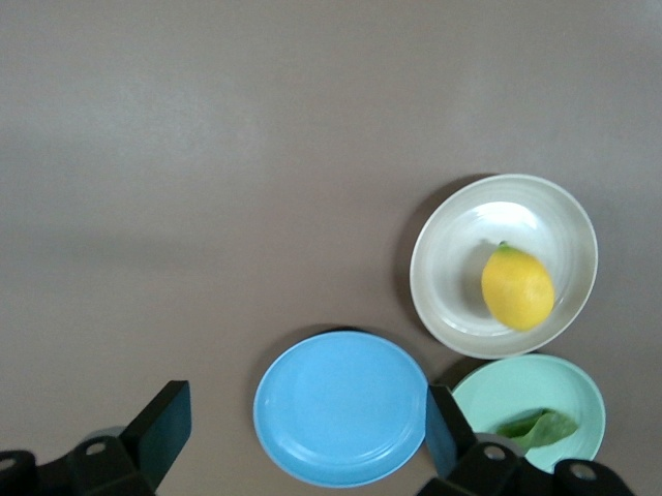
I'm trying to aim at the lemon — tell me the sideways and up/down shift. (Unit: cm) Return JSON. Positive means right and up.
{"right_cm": 18.4, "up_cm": 0.8}
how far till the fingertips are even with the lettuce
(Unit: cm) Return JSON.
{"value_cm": 28.6}
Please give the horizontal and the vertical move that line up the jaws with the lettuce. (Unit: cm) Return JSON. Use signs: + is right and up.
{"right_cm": 24.5, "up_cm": -16.6}
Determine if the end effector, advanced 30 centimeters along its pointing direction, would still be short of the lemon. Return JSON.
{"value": false}
